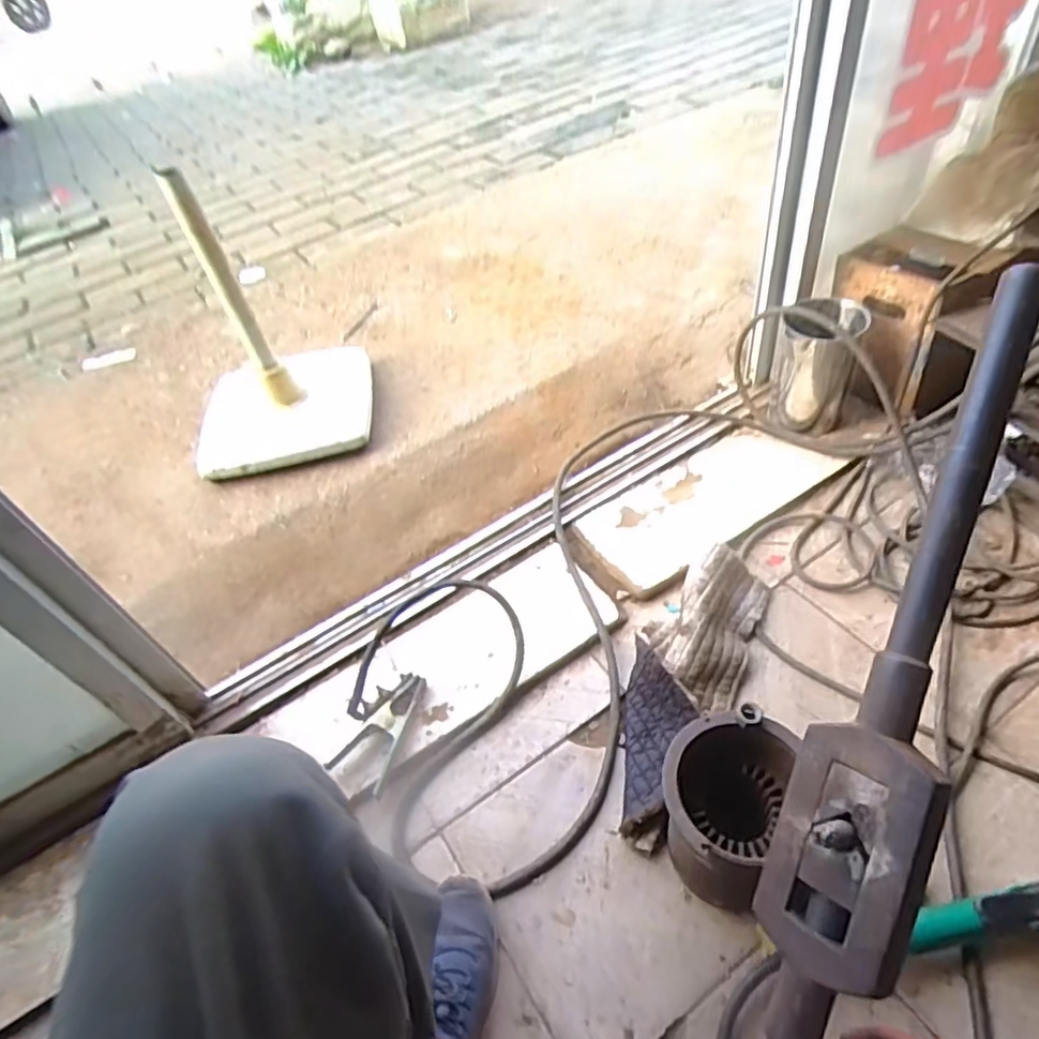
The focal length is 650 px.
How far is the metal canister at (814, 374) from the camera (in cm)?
111.5
